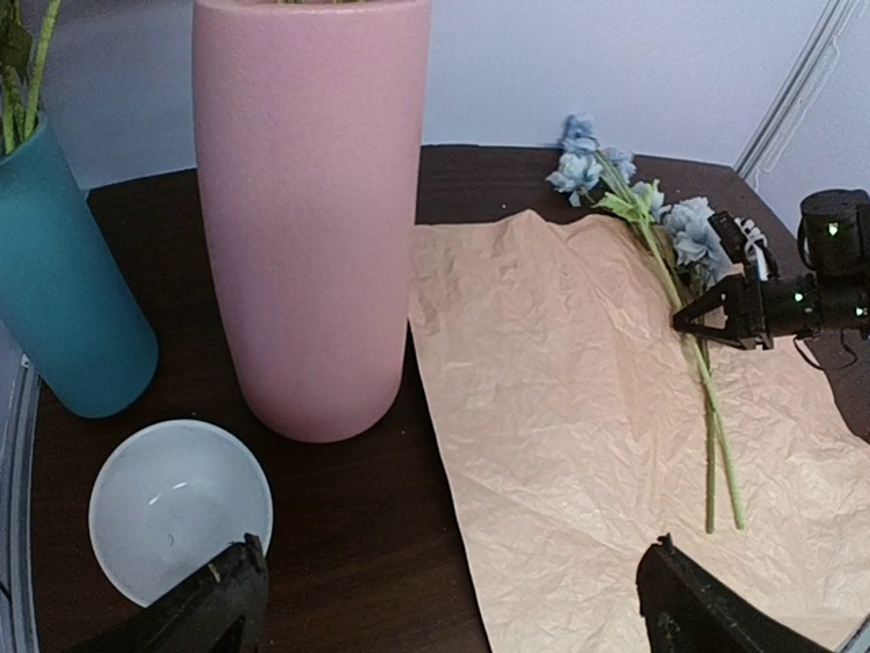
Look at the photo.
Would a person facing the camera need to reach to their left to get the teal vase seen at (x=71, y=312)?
no
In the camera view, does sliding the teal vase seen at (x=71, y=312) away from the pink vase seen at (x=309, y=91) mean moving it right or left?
left
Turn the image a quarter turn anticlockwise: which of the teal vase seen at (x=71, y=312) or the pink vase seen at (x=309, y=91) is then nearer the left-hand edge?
the pink vase
